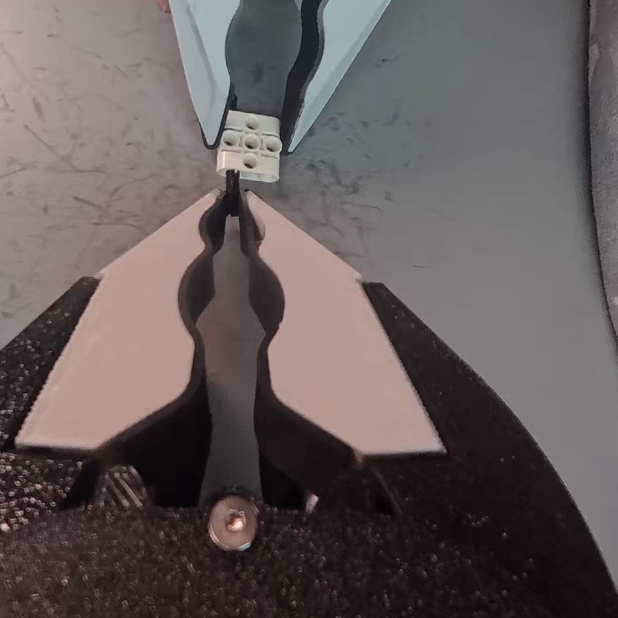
[request] Now find how far pixel [224, 249] is from pixel [117, 177]. Answer in cm. Answer in JSON.
[reply] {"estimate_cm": 4.8}
[request] What's farther from the viewpoint: pixel [117, 177] or pixel [183, 288]? Answer in JSON.
[reply] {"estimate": "pixel [117, 177]"}
[request] If I drew a straight line from pixel [183, 288] to pixel [1, 434], how long would it be (cm)? Answer in JSON.
[reply] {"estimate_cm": 4.2}
[request] What's the camera depth reading for pixel [390, 351] (cm)? Answer in JSON.
[reply] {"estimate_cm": 8.5}
[request] In this picture, how far from the camera is pixel [262, 333] (cm)? Answer in JSON.
[reply] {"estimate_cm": 15.8}
[request] Depth reading at pixel [438, 266] (cm)? Answer in JSON.
[reply] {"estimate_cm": 18.0}
